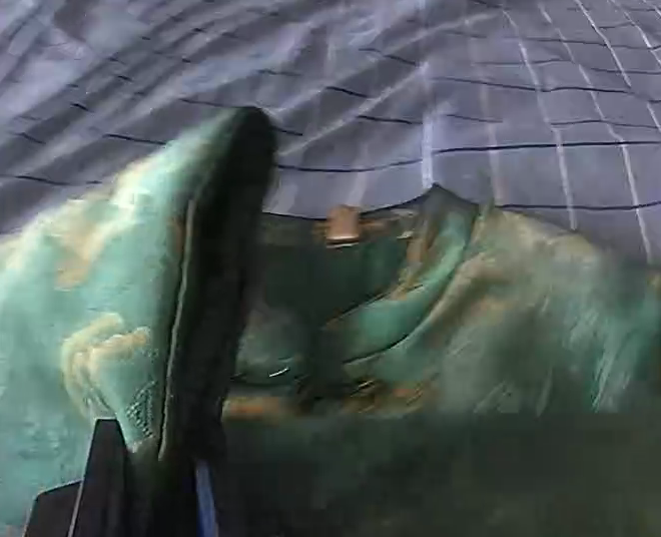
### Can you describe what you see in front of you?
A green garment with tan or golden patterning lies on a wrinkled grey-blue cloth crossed by dark and light lines. Part of the garment rises to a point on the left, just above my dark gripper, and a small tan tag shows near the neck opening.

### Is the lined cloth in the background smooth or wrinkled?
It is wrinkled, with creases most visible toward the upper left.

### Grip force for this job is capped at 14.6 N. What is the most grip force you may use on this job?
I may use at most 14.6 N of grip force.

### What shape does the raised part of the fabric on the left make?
A pointed peak

### Depth check: is the jacket near (x=568, y=432) in front of the point at (x=621, y=142) from the camera's point of view? (yes/no)
Yes

